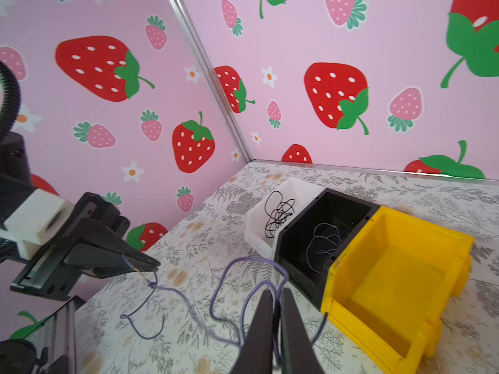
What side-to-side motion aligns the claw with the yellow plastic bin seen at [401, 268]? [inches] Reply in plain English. Measured sideways from the fingers, the position of the yellow plastic bin seen at [401, 268] is 7.9 in to the right.
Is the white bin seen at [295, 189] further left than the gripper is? no
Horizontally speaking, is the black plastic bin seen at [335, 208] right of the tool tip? yes
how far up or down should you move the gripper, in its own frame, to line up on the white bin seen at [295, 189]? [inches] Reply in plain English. The gripper's vertical error to the white bin seen at [295, 189], expressed in its own frame, is 6.4 in down.
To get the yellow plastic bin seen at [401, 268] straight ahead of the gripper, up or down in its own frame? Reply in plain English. In the gripper's frame, the vertical direction toward the yellow plastic bin seen at [401, 268] is down.
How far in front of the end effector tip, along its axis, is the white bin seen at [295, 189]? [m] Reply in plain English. The approach-axis offset between the TCP and the white bin seen at [295, 189] is 0.409 m.
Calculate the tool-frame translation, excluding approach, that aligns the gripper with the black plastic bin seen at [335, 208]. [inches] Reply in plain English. The alignment correction needed for the black plastic bin seen at [335, 208] in gripper coordinates is 4.8 in to the right and 6.2 in down.
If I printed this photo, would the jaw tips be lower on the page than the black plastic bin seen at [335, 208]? Yes.
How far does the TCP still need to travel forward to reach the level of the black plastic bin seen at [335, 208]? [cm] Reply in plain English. In the pointing direction, the distance still to close between the jaws and the black plastic bin seen at [335, 208] is 31.8 cm.
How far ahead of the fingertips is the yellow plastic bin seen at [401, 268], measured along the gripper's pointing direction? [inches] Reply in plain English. The forward distance from the fingertips along the gripper's pointing direction to the yellow plastic bin seen at [401, 268] is 7.3 in.
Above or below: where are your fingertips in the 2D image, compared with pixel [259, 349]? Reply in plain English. The fingertips appear above pixel [259, 349] in the 2D image.
